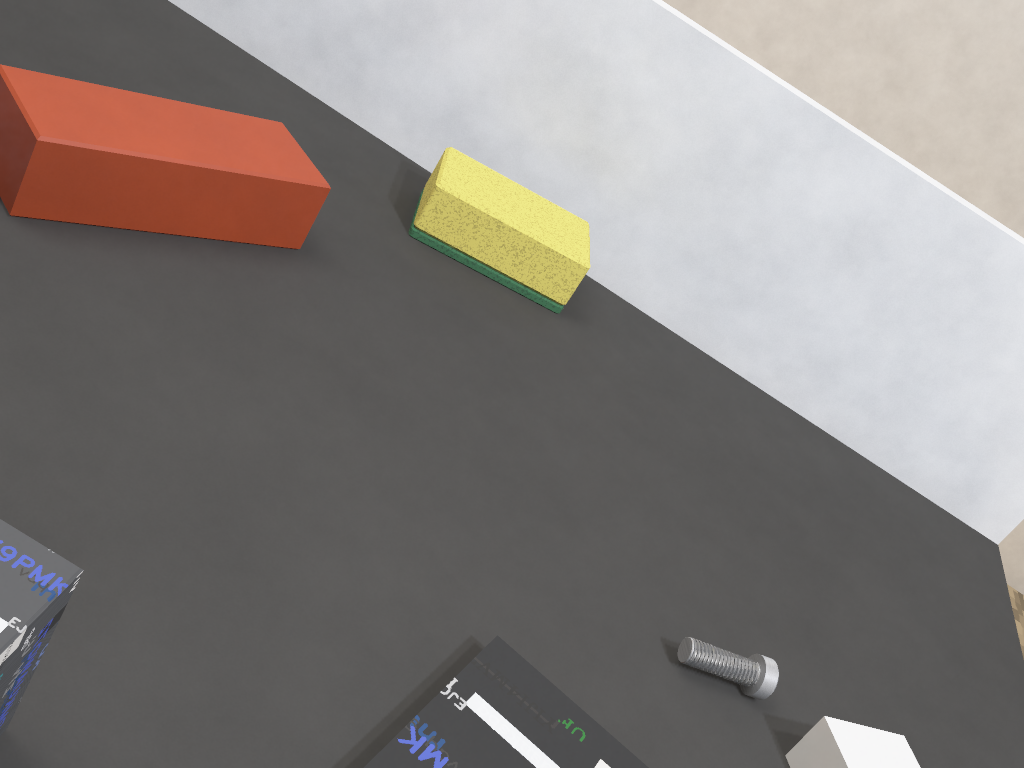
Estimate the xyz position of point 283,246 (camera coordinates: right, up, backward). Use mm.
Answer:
(-119, 71, -620)

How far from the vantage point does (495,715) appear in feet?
1.368

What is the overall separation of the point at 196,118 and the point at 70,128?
3.22 inches

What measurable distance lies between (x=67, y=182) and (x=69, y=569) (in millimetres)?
275

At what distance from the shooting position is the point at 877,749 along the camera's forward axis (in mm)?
494

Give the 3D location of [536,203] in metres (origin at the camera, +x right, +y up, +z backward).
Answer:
(0.015, 0.113, -0.751)

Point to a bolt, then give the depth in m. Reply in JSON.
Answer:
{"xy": [732, 667], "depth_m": 0.513}

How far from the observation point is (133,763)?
34.4 cm

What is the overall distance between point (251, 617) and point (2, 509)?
3.50 inches

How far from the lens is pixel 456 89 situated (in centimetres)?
80.8

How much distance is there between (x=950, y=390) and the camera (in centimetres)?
80.4

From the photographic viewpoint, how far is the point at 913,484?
83.7cm

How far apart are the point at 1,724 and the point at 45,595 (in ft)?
0.187

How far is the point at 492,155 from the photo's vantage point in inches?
32.29

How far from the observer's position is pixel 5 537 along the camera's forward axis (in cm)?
29.6

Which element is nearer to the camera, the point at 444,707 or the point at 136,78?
the point at 444,707

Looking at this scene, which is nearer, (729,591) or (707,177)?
(729,591)

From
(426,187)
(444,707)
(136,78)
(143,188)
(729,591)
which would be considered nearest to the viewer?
(444,707)
